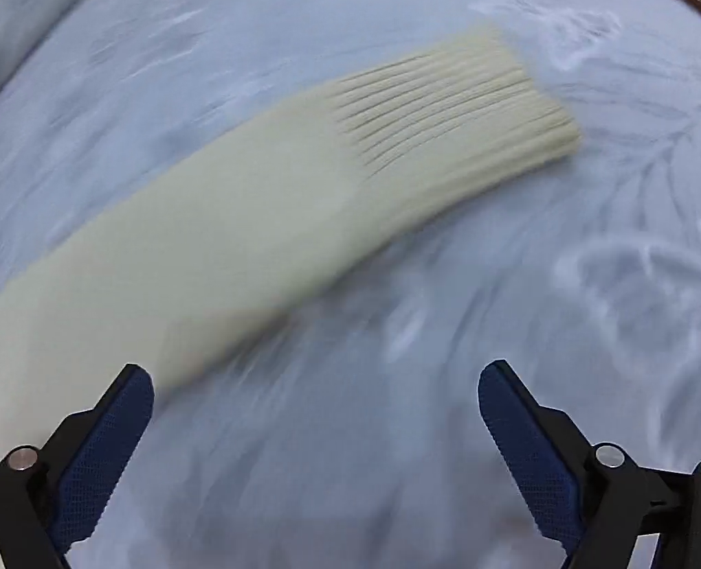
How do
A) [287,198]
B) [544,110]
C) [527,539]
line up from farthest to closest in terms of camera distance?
1. [287,198]
2. [544,110]
3. [527,539]

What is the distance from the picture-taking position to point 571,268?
0.468 ft

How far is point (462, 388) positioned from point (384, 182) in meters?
0.09

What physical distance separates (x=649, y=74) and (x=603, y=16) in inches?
1.87

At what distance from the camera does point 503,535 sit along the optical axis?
0.12m

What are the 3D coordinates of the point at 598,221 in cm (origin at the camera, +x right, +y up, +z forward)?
(9.6, 2.2, 14.3)

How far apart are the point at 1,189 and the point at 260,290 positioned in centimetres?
44.4

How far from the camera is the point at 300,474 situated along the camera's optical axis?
0.513 feet

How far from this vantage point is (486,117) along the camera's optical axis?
16.3 cm

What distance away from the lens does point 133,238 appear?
236 mm

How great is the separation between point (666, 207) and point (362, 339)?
0.14 m

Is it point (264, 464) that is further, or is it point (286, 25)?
point (286, 25)

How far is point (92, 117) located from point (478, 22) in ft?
1.11

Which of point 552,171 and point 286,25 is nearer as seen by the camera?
point 552,171

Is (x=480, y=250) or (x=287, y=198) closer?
(x=480, y=250)

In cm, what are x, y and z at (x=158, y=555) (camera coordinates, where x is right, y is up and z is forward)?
(-9.1, -13.7, 16.4)

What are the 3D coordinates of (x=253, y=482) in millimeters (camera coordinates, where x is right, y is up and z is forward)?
(-39, -84, 162)

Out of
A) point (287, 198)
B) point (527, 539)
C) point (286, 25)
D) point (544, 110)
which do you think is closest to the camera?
point (527, 539)

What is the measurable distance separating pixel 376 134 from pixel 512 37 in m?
0.09

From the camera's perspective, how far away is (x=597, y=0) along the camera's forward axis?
0.17 m

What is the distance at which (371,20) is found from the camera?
22.0 cm

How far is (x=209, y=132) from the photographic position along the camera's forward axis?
0.24 m

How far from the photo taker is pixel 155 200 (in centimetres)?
23.9
